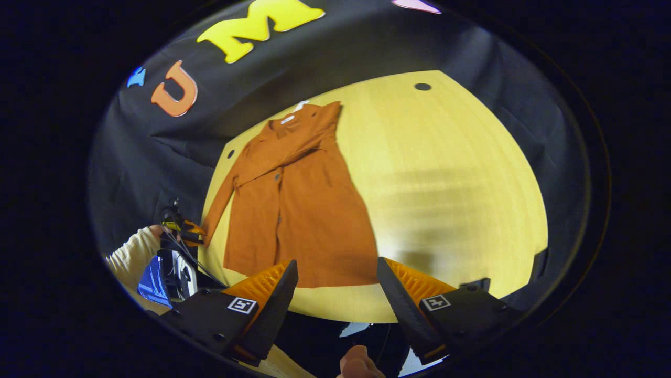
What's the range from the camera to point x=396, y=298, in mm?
88
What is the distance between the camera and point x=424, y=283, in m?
0.088
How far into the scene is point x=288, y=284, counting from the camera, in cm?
11.0
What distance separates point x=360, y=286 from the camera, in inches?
9.8
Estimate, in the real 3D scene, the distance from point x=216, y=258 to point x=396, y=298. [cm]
65.1
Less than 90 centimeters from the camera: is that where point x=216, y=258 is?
yes
